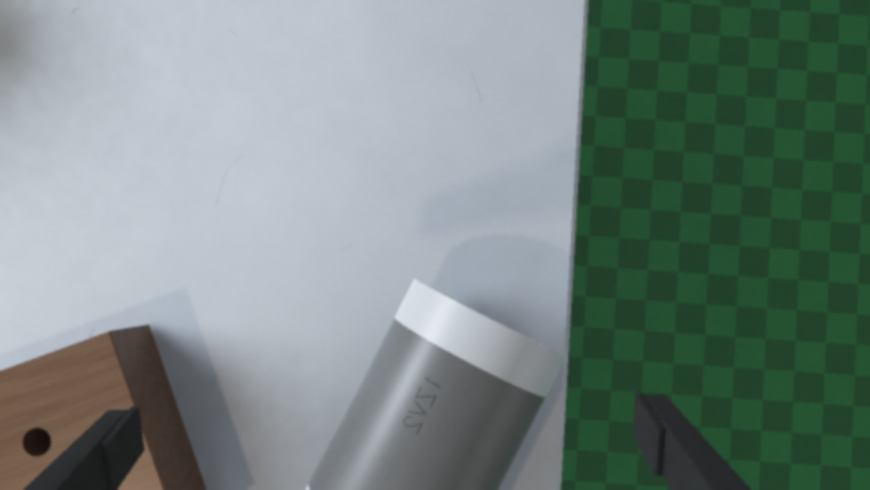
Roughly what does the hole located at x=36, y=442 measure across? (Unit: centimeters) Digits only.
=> 1.0
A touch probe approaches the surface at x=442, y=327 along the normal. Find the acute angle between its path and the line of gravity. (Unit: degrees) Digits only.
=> 29
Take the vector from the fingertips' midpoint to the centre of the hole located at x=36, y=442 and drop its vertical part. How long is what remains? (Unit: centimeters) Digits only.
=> 12.6
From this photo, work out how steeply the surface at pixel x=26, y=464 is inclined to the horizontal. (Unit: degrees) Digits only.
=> 0
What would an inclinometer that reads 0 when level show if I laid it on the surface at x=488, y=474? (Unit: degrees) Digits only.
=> 45
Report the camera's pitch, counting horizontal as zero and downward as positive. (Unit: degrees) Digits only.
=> 87
